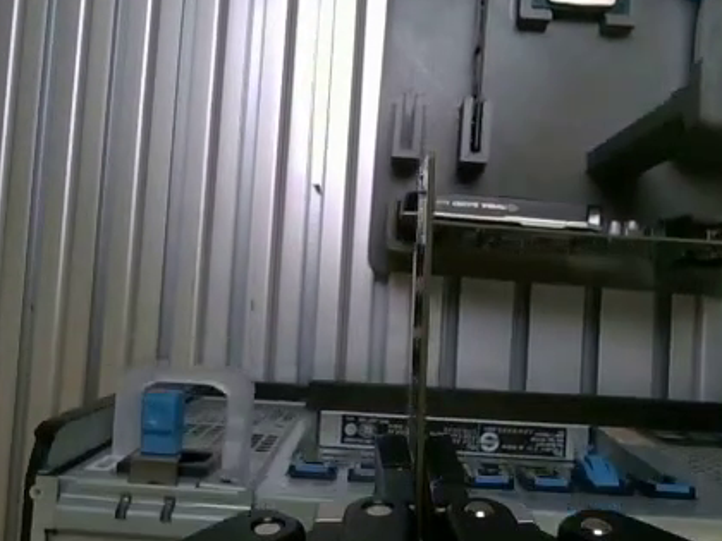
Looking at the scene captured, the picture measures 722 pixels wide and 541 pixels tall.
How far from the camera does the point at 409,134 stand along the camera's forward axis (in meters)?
0.360

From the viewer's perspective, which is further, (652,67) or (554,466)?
(652,67)

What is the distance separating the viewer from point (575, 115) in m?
0.374

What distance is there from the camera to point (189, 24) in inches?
15.46

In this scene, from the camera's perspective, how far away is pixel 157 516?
211mm

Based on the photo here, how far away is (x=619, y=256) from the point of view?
35.2 cm

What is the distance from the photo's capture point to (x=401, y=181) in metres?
0.376

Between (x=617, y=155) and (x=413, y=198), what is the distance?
0.105 metres

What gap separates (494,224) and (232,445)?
5.80 inches

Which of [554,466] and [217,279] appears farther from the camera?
[217,279]

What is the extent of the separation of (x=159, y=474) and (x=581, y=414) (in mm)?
230

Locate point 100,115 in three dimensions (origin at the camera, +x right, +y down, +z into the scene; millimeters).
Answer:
(-150, -89, 386)

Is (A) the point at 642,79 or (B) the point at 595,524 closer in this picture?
(B) the point at 595,524

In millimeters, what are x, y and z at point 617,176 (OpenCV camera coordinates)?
(138, -51, 364)

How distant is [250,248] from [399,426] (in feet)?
0.421

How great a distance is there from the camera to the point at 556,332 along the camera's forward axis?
0.377m

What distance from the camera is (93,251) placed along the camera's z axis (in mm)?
382
